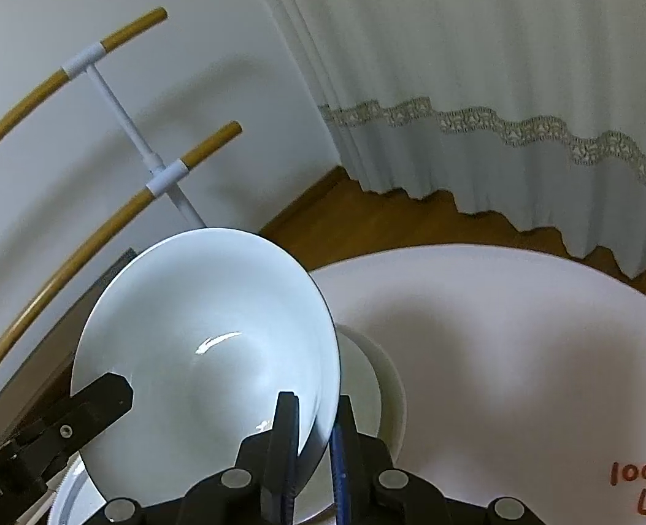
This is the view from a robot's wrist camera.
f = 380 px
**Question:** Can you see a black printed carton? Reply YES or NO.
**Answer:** NO

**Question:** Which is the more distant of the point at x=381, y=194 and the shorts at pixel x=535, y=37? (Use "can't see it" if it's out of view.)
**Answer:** can't see it

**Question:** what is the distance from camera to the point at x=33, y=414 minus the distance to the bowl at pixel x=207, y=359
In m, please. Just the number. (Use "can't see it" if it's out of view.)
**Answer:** 0.746

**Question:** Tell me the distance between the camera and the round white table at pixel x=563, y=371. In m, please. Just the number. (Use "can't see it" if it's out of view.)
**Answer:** 0.194

